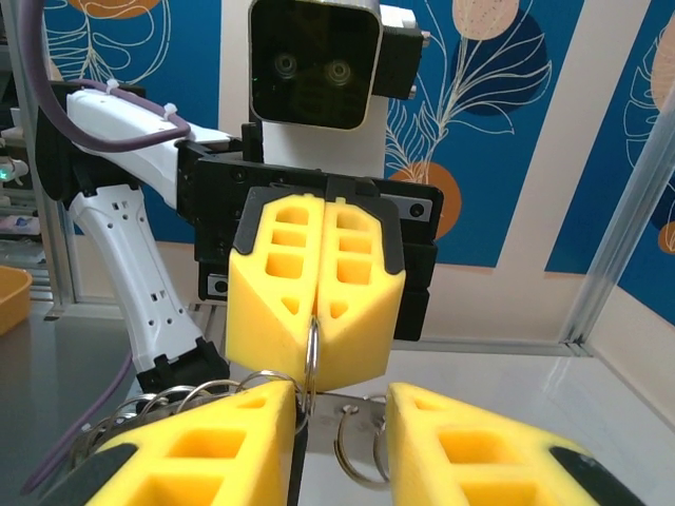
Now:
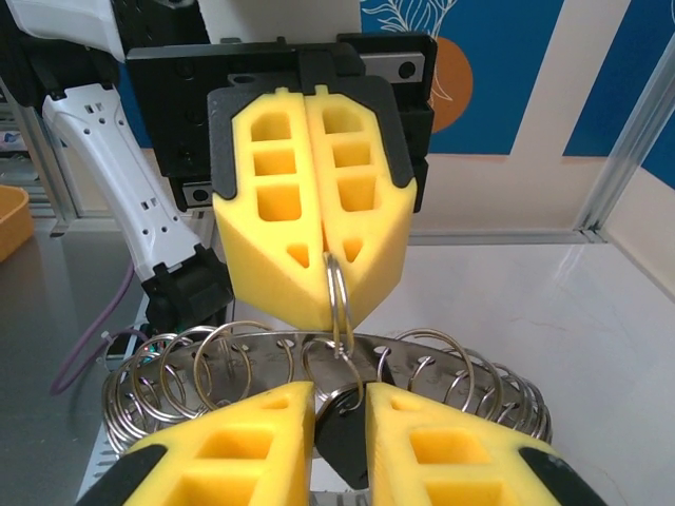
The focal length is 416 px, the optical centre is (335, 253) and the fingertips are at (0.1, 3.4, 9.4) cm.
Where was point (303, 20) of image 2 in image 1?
[339, 163]
